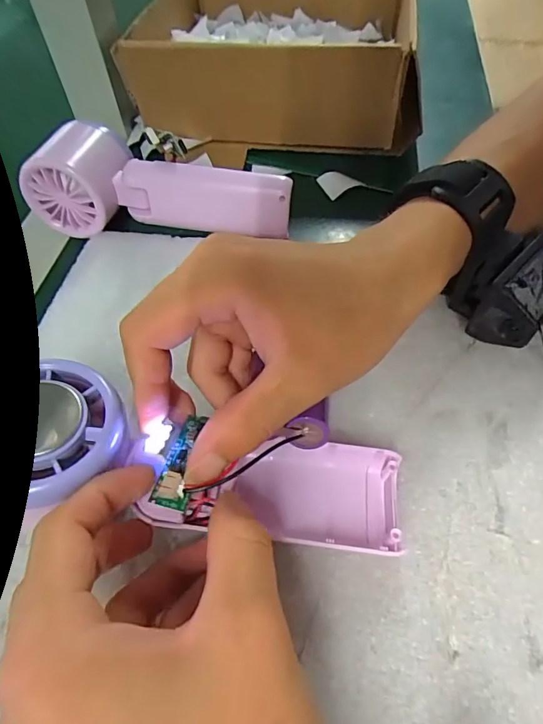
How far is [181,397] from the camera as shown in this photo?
0.189 meters

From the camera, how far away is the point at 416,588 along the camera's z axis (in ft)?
0.576

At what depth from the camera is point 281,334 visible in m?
0.160

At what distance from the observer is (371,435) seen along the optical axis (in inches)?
8.40

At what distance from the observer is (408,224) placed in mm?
209

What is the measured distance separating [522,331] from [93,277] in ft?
0.780

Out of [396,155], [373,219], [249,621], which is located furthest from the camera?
[396,155]

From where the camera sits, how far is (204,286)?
6.04 inches

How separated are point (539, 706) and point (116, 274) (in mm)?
280

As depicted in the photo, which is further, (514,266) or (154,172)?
(154,172)

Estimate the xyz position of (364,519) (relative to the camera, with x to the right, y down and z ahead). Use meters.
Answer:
(0.038, 0.064, 0.186)

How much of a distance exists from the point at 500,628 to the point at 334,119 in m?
0.324

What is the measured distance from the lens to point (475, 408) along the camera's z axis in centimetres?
21.9

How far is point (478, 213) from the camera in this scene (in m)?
0.214

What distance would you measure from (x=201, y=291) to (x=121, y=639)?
101mm

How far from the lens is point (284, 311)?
0.518ft

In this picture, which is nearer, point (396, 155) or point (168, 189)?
point (168, 189)

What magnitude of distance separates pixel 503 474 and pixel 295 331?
115mm

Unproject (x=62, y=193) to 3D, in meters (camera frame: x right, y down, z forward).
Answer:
(-0.130, -0.105, 0.285)

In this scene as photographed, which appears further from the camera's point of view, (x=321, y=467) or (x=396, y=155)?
(x=396, y=155)

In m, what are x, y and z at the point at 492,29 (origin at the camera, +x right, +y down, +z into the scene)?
(0.362, -0.546, 0.752)

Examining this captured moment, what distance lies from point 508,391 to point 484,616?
0.102 metres

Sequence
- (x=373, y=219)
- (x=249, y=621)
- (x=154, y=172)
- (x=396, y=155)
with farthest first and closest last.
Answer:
1. (x=396, y=155)
2. (x=373, y=219)
3. (x=154, y=172)
4. (x=249, y=621)
